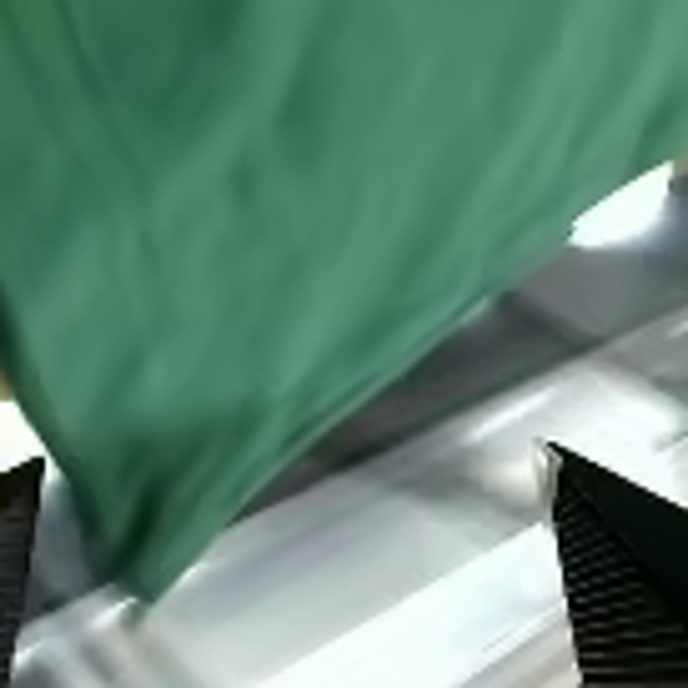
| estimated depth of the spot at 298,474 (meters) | 0.251 |
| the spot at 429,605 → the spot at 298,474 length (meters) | 0.063 |
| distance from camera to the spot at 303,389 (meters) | 0.243 |
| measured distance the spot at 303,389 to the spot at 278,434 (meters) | 0.011 |
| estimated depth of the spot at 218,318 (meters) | 0.222 |
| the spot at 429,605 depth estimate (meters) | 0.293 |
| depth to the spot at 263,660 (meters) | 0.261 |
